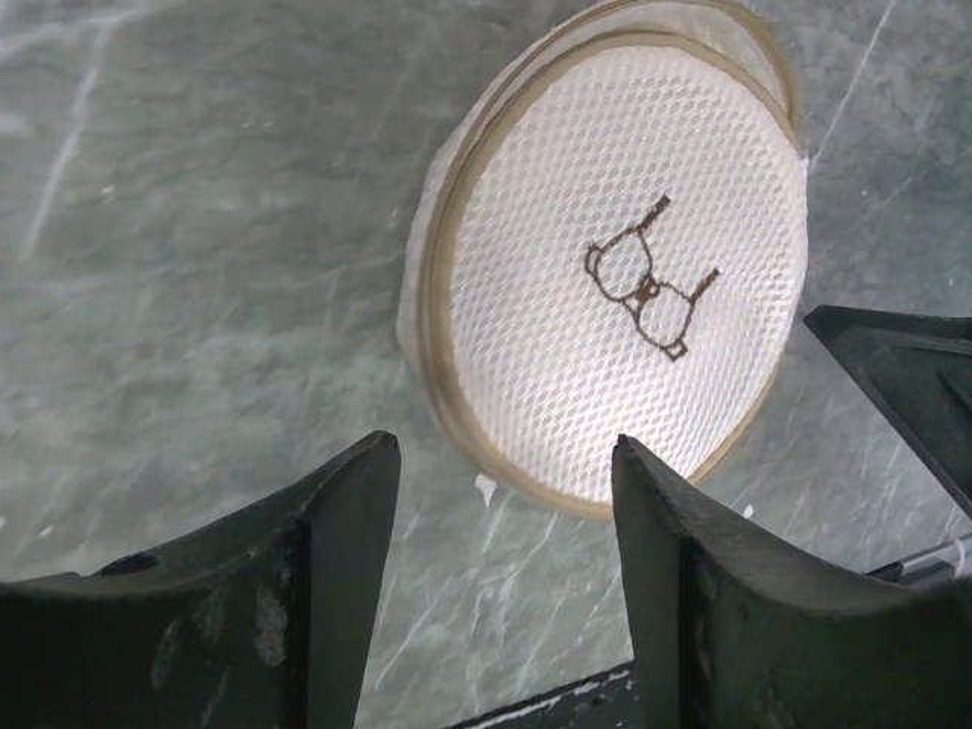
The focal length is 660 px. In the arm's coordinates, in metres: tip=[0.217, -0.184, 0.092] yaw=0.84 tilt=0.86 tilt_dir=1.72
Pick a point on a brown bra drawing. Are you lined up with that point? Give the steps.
Brown bra drawing: at (658, 304)
Where the gripper would land, going straight down: (365, 369)
Gap right in the picture ≈ 0.094 m
Gap up in the picture ≈ 0.017 m
Picture right, in the arm's axes = (cos(yaw), sin(yaw)) = (cos(0.84), sin(0.84)) = (0.667, 0.745)
Picture up, in the arm's axes = (-sin(yaw), cos(yaw)) = (-0.745, 0.667)
Move = gap right * picture right + gap up * picture up = 0.094 * (0.667, 0.745) + 0.017 * (-0.745, 0.667) = (0.050, 0.081) m
Target = tip + move = (0.217, -0.184) + (0.050, 0.081) = (0.267, -0.103) m
Length of the move = sqrt(0.050^2 + 0.081^2) = 0.095 m
Lined up (within 0.02 m)? 0.095 >= 0.02, so no
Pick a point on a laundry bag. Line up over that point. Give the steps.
Laundry bag: at (609, 242)
Where the gripper would land, going straight down: (365, 369)
Gap right in the picture ≈ 0.072 m
Gap up in the picture ≈ 0.040 m
Picture right, in the arm's axes = (cos(yaw), sin(yaw)) = (cos(0.84), sin(0.84)) = (0.667, 0.745)
Picture up, in the arm's axes = (-sin(yaw), cos(yaw)) = (-0.745, 0.667)
Move = gap right * picture right + gap up * picture up = 0.072 * (0.667, 0.745) + 0.040 * (-0.745, 0.667) = (0.018, 0.080) m
Target = tip + move = (0.217, -0.184) + (0.018, 0.080) = (0.235, -0.104) m
Length of the move = sqrt(0.018^2 + 0.080^2) = 0.082 m
Lined up before moving (within 0.02 m)? 0.082 >= 0.02, so no
